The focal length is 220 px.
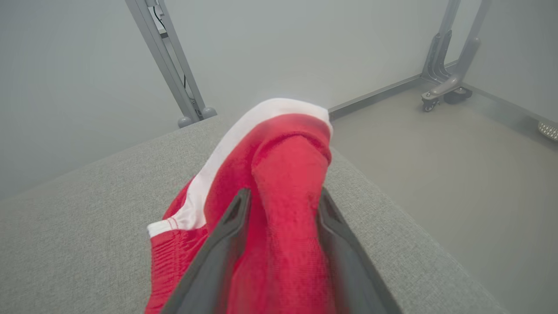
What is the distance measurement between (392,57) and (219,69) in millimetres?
609

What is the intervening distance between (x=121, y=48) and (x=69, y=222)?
1.318 ft

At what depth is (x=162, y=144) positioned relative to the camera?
308mm

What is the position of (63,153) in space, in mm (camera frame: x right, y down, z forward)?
(-536, -7, 519)

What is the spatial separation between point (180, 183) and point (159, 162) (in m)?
0.059

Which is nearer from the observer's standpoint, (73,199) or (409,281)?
(409,281)

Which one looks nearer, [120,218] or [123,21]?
[120,218]

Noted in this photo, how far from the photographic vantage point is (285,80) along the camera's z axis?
663 mm

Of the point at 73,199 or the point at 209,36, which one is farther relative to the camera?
the point at 209,36

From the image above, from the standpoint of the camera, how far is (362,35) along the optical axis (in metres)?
0.664

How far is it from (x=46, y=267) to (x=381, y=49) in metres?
0.907

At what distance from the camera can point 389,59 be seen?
0.763 metres

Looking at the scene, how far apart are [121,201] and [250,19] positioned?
0.493 meters

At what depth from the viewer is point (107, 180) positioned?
0.265m

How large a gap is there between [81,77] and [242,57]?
0.365 meters

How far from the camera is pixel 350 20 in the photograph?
0.619m

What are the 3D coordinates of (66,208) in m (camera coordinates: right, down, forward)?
(-0.241, 0.059, 0.236)

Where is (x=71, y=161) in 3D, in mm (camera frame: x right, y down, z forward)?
(-532, 13, 538)

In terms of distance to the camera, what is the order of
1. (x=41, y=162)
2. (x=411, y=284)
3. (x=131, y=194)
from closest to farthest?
(x=411, y=284) → (x=131, y=194) → (x=41, y=162)

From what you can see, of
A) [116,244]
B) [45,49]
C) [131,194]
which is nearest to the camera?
[116,244]

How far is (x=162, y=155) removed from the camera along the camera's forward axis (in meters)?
0.289

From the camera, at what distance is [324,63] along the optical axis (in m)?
0.677

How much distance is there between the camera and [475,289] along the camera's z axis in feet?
0.521
